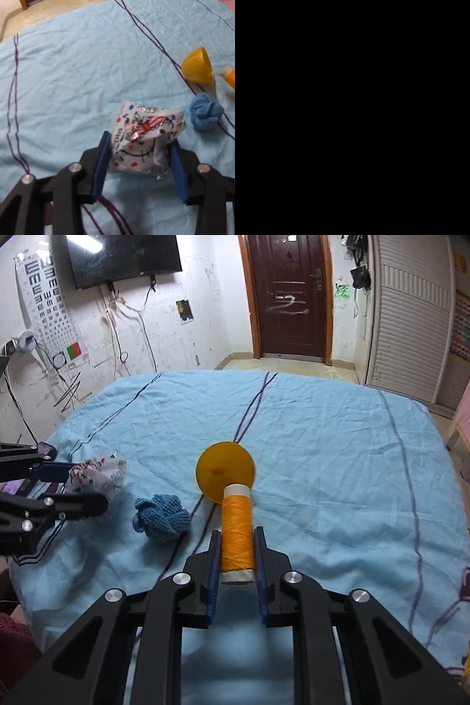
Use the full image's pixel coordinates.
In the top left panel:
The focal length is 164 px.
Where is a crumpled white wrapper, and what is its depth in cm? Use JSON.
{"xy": [146, 141], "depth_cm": 9.5}
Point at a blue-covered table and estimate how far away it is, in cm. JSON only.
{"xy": [73, 80], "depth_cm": 17.8}
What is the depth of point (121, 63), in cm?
19.3
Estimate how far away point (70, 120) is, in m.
0.153
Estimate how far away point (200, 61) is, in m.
0.155
